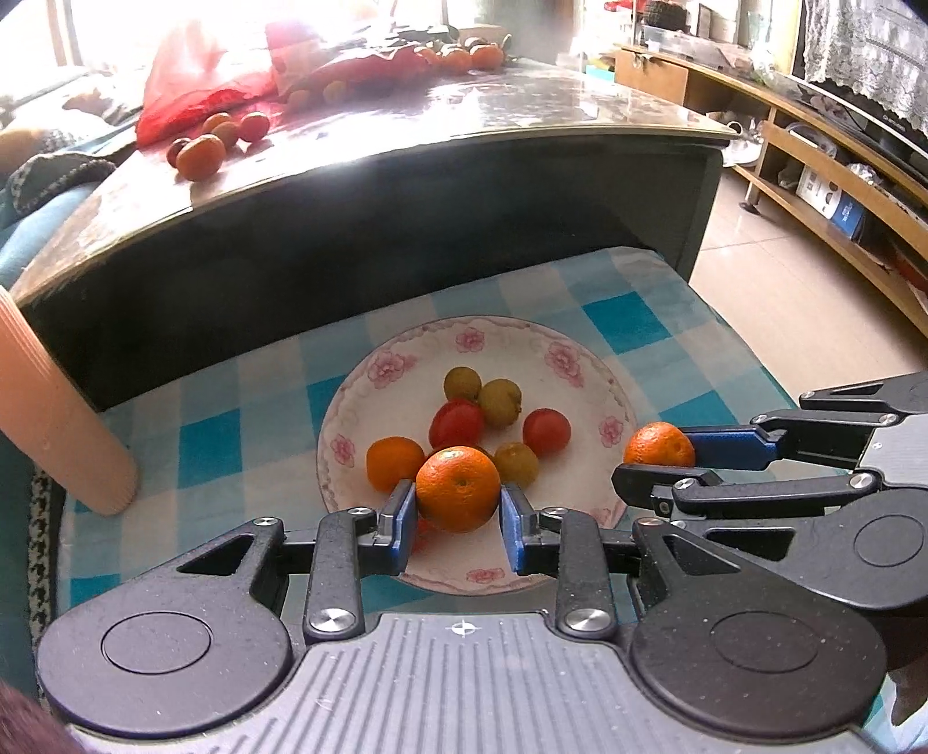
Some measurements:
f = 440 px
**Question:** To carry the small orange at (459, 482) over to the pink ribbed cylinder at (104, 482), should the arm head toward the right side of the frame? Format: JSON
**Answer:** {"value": "no"}

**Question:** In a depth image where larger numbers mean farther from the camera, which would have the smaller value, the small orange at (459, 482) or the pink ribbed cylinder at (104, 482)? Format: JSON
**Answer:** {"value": "the small orange"}

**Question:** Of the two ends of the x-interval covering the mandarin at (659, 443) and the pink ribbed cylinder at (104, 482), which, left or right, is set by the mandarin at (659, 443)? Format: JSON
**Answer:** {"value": "right"}

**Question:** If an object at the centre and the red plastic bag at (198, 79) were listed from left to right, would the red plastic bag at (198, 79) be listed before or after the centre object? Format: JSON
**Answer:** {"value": "before"}

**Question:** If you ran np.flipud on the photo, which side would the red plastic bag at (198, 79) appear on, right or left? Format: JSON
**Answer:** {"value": "left"}

